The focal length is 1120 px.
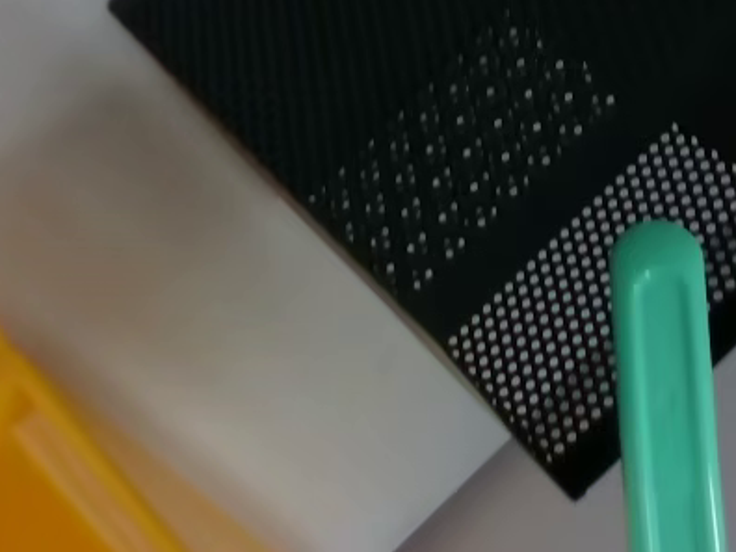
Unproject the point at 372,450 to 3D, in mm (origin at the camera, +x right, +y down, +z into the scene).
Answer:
(1, 56, 361)

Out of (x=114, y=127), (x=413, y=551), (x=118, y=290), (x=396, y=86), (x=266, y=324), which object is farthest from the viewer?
(x=413, y=551)

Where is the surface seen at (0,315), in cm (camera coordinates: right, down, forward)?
(-7.9, 0.8, 24.7)

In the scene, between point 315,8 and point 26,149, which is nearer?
point 315,8

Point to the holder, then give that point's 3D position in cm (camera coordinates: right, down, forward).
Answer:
[454, 138], at (1.3, -2.0, 16.5)

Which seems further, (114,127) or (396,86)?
(114,127)

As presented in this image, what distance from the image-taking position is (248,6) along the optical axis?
199 mm

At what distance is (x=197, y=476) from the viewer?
0.318m

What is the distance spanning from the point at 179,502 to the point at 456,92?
181 mm

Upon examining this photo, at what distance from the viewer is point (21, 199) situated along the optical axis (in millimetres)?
233

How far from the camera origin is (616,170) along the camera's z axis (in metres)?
0.151

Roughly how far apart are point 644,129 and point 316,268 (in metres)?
0.154

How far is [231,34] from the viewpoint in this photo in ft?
0.650

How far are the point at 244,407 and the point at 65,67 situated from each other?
12.1 centimetres

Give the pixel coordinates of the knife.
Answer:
(671, 480)

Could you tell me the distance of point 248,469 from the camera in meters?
0.329

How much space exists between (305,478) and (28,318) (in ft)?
0.404

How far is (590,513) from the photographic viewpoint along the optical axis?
1.279ft

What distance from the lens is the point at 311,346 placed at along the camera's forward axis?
313 mm
